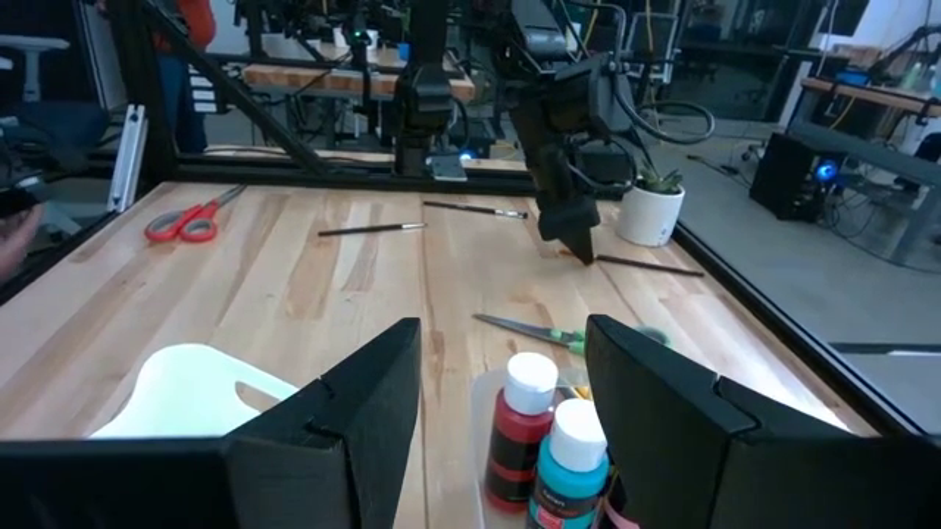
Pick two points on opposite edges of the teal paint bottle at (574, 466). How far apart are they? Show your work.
True size ≈ 3.3 cm
Edges: (539, 460), (607, 473)
Size in pixels = √((607 - 539)² + (473 - 460)²) = 69 px
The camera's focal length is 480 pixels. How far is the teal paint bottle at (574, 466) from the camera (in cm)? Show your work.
Distance from the camera = focal length · true size / size in pixels = 480 · 3.3 / 69 = 23.0 cm
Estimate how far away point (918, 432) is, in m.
0.357
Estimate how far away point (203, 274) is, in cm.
48.6
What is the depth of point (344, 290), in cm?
48.6
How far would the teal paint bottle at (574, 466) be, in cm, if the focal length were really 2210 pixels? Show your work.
Distance from the camera = focal length · true size / size in pixels = 2210 · 3.3 / 69 = 105.7 cm
